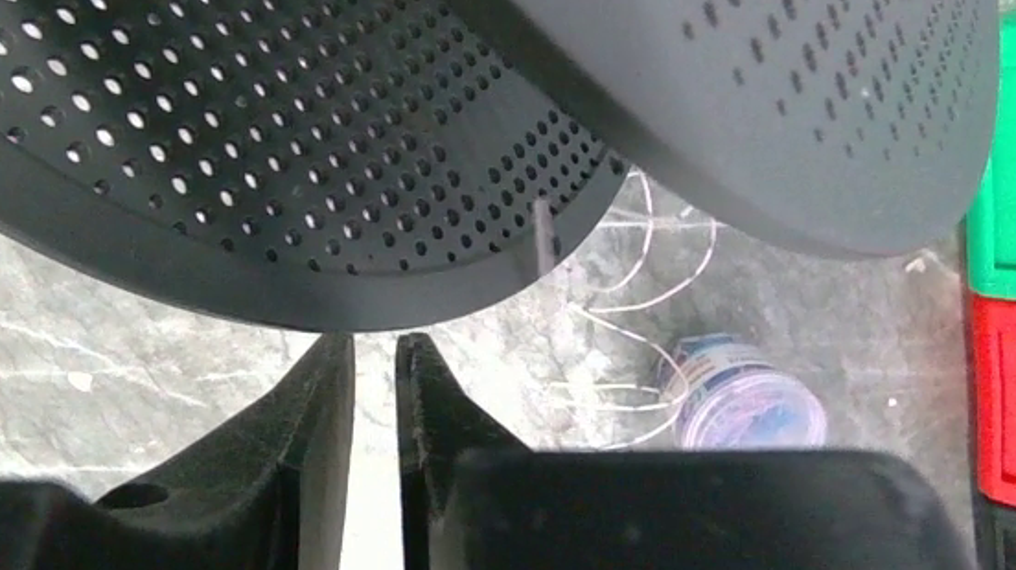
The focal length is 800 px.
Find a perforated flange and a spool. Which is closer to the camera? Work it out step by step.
Perforated flange: pixel (161, 68), depth ≈ 9.7 cm
Spool: pixel (746, 410), depth ≈ 34.4 cm
Compare the depths: 9.7 < 34.4
Answer: perforated flange
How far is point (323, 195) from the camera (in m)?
0.111
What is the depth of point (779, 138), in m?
0.056
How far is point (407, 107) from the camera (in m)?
0.128
